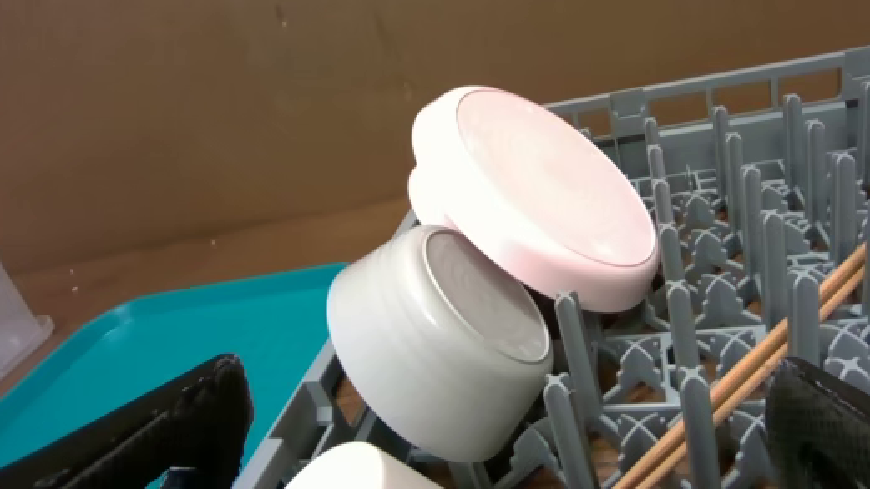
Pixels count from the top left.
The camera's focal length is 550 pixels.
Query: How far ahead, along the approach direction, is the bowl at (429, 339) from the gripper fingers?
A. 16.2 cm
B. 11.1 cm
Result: B
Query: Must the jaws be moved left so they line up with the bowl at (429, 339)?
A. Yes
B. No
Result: A
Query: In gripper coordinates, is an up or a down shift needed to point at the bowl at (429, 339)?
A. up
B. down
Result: B
